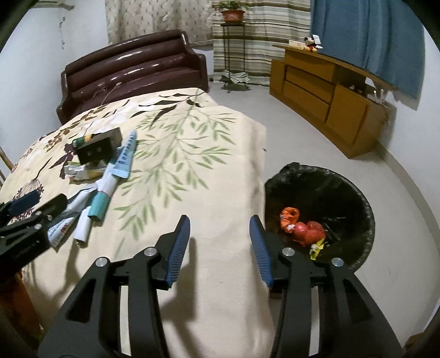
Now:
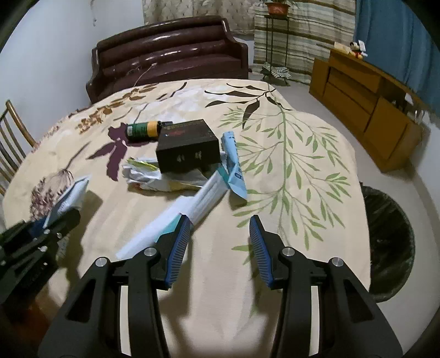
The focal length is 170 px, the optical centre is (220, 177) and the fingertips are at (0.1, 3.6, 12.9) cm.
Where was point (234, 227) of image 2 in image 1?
[119, 196]
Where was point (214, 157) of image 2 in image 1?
[109, 149]
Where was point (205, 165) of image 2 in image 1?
[108, 157]
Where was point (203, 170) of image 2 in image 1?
[107, 161]
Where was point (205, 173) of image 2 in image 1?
[108, 162]
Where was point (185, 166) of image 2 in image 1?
[93, 158]
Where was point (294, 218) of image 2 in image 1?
[161, 185]
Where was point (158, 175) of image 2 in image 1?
[82, 168]
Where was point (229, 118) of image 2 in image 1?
[142, 123]
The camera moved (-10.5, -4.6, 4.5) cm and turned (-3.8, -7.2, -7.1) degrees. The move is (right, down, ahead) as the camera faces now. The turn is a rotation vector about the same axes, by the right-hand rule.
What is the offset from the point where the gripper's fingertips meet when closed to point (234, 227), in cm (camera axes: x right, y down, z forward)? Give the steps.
In image 1: (119, 196)
Lens distortion: too large to triangulate
Estimated depth ≈ 13.7 cm
Right of the camera ≈ 1.2 cm
Down from the camera ≈ 4.2 cm
From the fingertips = (right, down, depth) − fingertips = (1.2, 4.2, 13.7) − (0.1, 3.6, 12.9) = (1.1, 0.6, 0.8) cm
Between the fingers? maybe
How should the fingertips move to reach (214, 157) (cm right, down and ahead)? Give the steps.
In image 1: (109, 149)
Lens distortion: too large to triangulate
Estimated depth ≈ 14.6 cm
Right of the camera = (x − centre x) × depth ÷ focal length = (214 − 220) × 14.6 ÷ 170 = -0.5 cm
Down from the camera = (y − centre y) × depth ÷ focal length = (157 − 177) × 14.6 ÷ 170 = -1.7 cm
From the fingertips = (right, down, depth) − fingertips = (-0.5, -1.7, 14.6) − (0.1, 3.6, 12.9) = (-0.6, -5.3, 1.7) cm
Between the fingers? no
